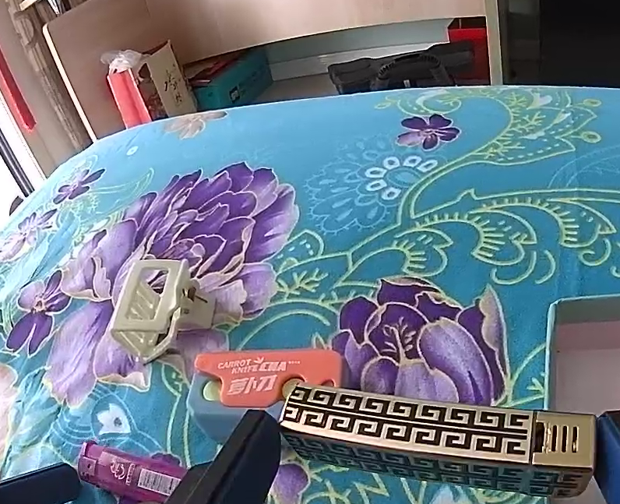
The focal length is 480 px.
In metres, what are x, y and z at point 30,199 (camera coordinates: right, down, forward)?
(-0.342, -0.067, 0.504)

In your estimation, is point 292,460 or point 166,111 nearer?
point 292,460

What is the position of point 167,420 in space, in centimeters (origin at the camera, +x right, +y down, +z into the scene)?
(-7.1, 7.7, 21.2)

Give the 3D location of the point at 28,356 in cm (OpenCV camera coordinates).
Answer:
(-20.4, 6.5, 29.0)

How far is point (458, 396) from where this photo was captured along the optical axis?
178 mm

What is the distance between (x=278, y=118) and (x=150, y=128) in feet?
0.585

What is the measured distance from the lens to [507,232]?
231mm

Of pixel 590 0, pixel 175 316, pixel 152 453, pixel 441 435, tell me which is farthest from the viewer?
pixel 590 0

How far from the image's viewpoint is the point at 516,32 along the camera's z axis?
47.16 inches

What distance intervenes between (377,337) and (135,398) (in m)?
0.130

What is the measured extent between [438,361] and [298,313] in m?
0.075

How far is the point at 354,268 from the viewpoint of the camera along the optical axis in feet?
0.809

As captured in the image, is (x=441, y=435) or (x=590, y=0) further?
(x=590, y=0)

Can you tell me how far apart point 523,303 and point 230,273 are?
6.50 inches

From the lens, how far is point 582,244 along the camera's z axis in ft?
0.688

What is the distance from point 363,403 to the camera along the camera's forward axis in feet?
0.375

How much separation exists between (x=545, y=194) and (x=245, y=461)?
21.9 centimetres

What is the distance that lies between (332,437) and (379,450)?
0.039ft

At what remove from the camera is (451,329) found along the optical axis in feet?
0.664

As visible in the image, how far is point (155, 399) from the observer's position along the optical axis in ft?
0.738

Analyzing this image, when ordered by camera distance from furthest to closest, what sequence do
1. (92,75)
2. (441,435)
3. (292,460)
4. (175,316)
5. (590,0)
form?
(92,75) → (590,0) → (175,316) → (292,460) → (441,435)

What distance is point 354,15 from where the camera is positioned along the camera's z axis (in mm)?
1338

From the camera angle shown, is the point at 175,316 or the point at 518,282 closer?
the point at 518,282
